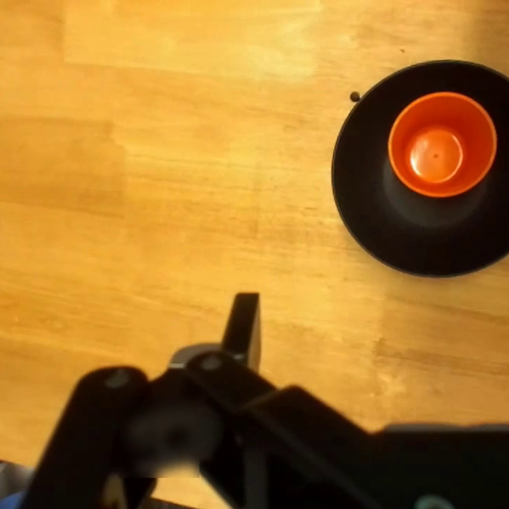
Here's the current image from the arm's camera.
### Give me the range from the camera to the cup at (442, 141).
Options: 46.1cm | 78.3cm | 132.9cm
46.1cm

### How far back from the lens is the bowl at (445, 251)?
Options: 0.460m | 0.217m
0.460m

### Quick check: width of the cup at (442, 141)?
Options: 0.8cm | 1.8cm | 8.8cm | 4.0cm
8.8cm

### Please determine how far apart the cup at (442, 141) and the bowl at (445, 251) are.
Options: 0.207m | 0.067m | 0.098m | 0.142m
0.098m

